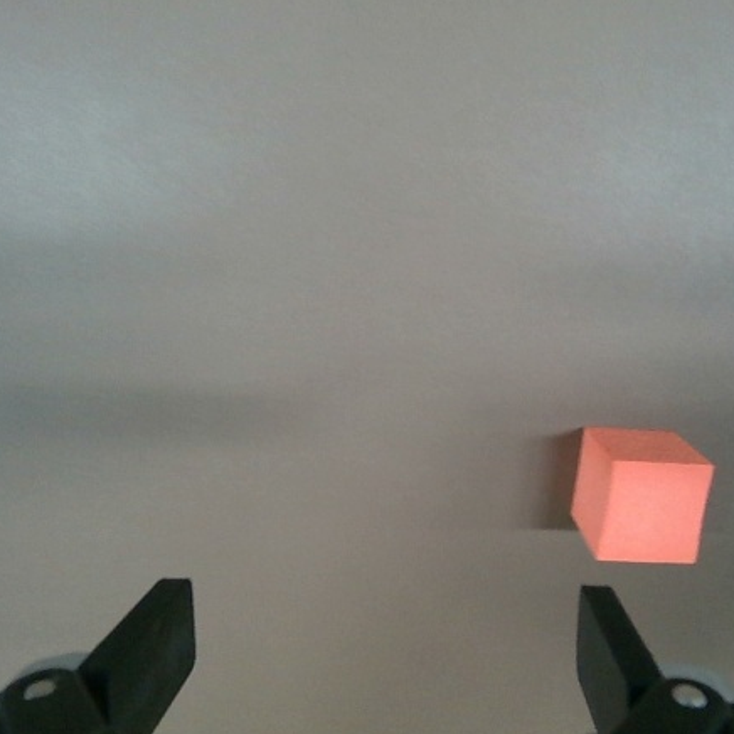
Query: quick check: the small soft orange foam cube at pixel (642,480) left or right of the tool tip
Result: Hmm, right.
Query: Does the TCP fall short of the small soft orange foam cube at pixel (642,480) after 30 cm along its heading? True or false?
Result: False.
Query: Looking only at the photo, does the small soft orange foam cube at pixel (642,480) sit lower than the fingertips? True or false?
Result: False.
